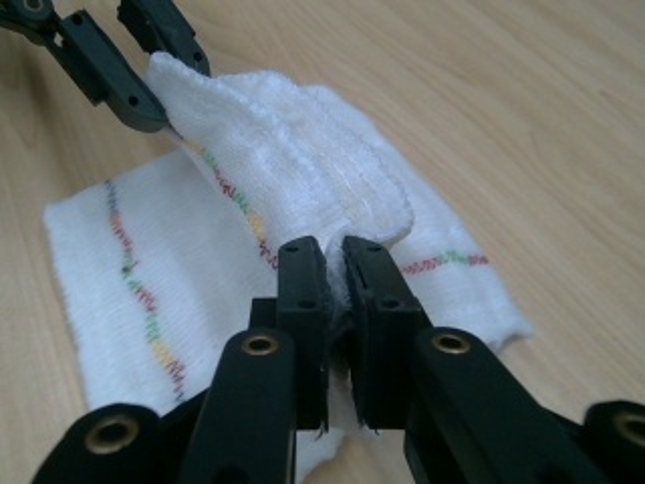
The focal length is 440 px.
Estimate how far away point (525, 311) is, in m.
0.176
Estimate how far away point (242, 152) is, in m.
0.115
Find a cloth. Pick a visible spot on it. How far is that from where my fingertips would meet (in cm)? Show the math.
Where the fingertips would meet: pixel (328, 267), depth ≈ 11.2 cm
Cloth: pixel (287, 170), depth ≈ 10.5 cm
Ahead = object depth − fingertip depth = 10.5 − 11.2 = -0.7 cm
Right of the fingertips ≈ -1.0 cm
Down from the fingertips ≈ -2.4 cm
Straight-line distance = √(ahead² + right² + down²) = √((-0.7)² + (-1.0)² + (-2.4)²) = 2.7 cm
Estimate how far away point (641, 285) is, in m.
0.184
